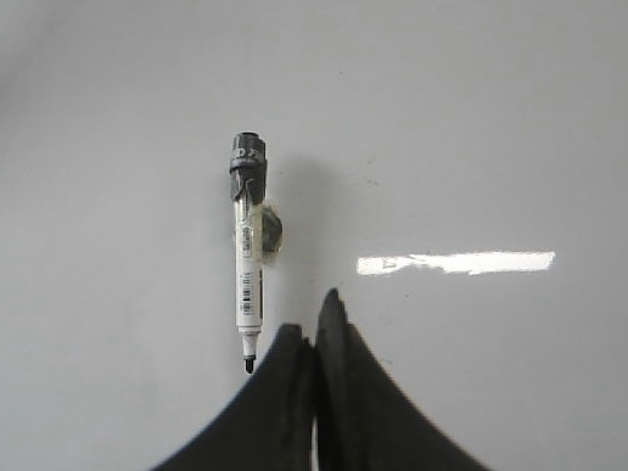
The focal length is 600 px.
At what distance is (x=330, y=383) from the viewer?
0.103 metres

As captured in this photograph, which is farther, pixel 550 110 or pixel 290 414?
pixel 550 110

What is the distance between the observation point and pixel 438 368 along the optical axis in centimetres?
35.7

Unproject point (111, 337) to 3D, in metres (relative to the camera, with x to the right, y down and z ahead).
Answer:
(-0.123, 0.062, 0.365)

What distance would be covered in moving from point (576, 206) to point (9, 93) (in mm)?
364

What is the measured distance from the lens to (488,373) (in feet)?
1.168

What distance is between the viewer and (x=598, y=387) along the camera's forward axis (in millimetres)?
353

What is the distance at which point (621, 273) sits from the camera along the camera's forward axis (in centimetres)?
36.2

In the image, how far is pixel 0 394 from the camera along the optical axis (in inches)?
14.30

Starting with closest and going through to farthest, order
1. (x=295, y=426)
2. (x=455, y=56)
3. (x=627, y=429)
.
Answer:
(x=295, y=426)
(x=627, y=429)
(x=455, y=56)

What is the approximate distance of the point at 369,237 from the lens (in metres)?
0.369

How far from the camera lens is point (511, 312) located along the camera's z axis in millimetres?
360

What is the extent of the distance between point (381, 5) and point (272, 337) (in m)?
0.226

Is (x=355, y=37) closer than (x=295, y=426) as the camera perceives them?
No

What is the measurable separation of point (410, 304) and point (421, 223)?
0.051 metres

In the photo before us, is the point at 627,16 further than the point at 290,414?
Yes

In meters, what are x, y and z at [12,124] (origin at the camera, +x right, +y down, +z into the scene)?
(-0.191, -0.070, 0.382)

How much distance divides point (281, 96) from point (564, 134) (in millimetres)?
180

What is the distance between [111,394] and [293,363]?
0.292m

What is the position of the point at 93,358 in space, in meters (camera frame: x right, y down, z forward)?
(-0.133, 0.074, 0.364)

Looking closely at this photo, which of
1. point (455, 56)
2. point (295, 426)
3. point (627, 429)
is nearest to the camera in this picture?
point (295, 426)

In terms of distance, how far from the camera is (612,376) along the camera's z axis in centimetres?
35.4

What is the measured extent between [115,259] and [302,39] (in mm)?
184
